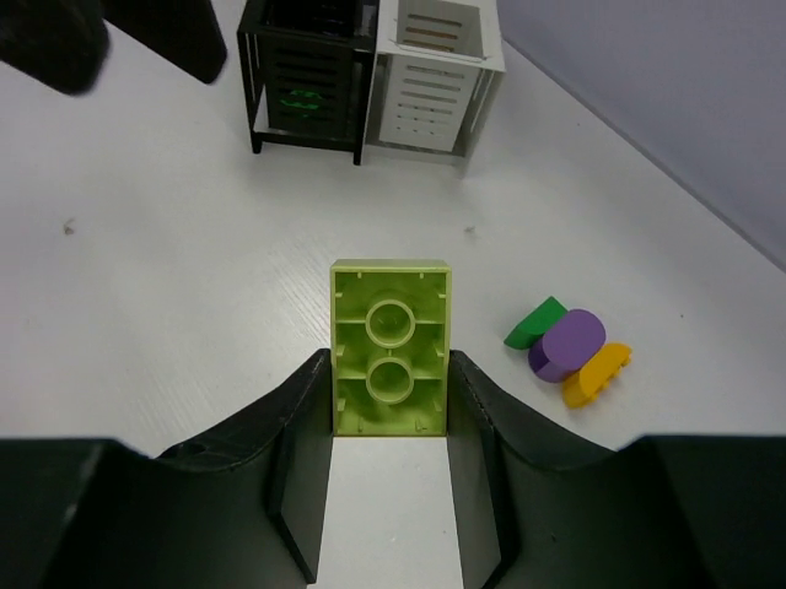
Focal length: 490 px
From the camera's view, which of the two is not the leftmost: the small lime-green plastic toy brick at (388, 303) or the smaller green lego at (549, 312)? the smaller green lego
If the smaller green lego at (549, 312) and the small lime-green plastic toy brick at (388, 303) exchange spots in this image, where does the smaller green lego at (549, 312) sit relative to the small lime-green plastic toy brick at (388, 303), left or right? left
